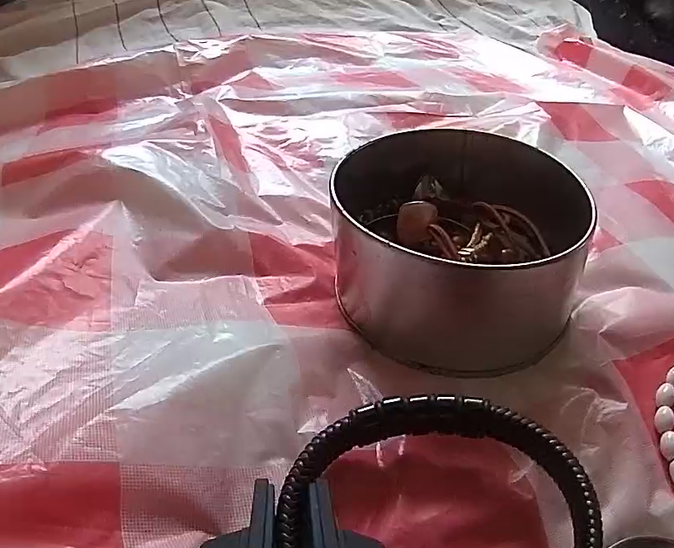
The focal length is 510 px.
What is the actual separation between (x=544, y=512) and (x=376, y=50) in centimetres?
43.6

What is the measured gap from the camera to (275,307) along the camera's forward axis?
0.600 feet

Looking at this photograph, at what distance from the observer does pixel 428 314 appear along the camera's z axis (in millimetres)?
159

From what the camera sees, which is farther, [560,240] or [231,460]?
[560,240]

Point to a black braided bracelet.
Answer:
(453,409)

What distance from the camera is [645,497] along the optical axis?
12.6 centimetres

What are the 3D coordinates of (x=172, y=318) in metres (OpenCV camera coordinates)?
(-0.053, 0.014, 0.158)

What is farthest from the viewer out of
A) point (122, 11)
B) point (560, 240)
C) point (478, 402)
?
point (122, 11)

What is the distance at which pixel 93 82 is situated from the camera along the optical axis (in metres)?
0.34

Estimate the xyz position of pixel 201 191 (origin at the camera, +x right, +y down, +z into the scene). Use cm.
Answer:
(-5.9, -3.8, 21.9)

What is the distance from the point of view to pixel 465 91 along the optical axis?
14.93 inches

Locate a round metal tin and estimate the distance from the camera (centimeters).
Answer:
[458,290], 15.0 centimeters

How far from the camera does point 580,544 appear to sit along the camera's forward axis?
0.10 meters

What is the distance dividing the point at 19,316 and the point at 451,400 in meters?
0.13

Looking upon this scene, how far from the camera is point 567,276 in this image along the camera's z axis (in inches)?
6.05

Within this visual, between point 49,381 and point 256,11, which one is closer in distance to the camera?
point 49,381

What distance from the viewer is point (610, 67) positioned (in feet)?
1.63
